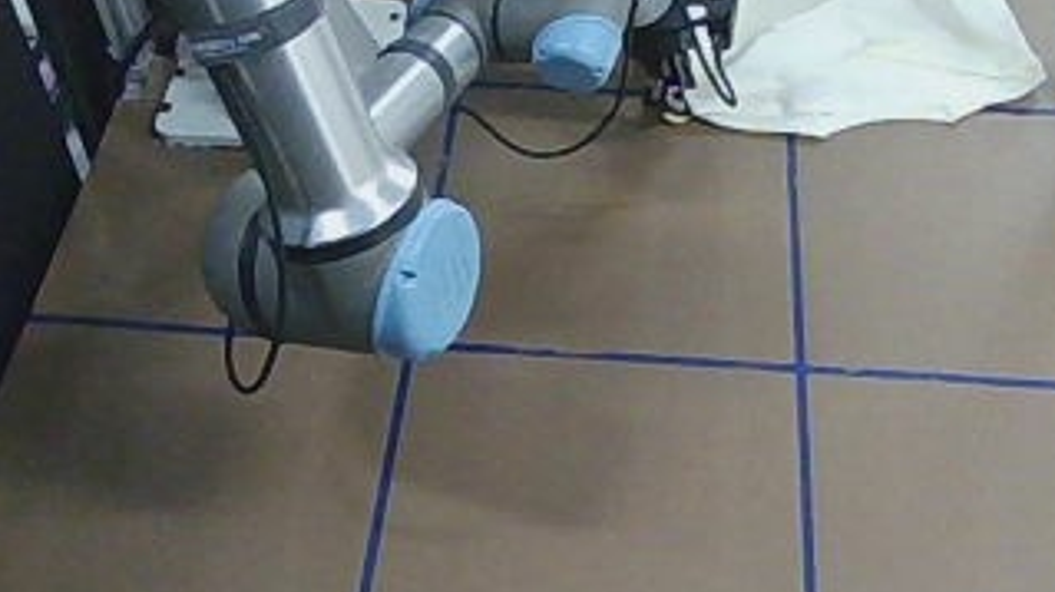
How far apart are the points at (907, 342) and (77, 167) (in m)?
0.958
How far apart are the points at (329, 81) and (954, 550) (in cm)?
70.0
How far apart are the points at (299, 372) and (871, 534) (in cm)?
57.9
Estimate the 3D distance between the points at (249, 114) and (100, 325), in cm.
58.2
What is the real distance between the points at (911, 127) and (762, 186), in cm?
21.0
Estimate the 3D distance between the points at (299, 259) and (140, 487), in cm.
43.5
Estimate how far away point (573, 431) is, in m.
1.188
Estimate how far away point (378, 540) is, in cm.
112.0
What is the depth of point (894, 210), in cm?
136.1
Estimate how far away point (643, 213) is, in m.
1.356
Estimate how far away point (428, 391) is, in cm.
121.6
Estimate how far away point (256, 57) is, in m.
0.736
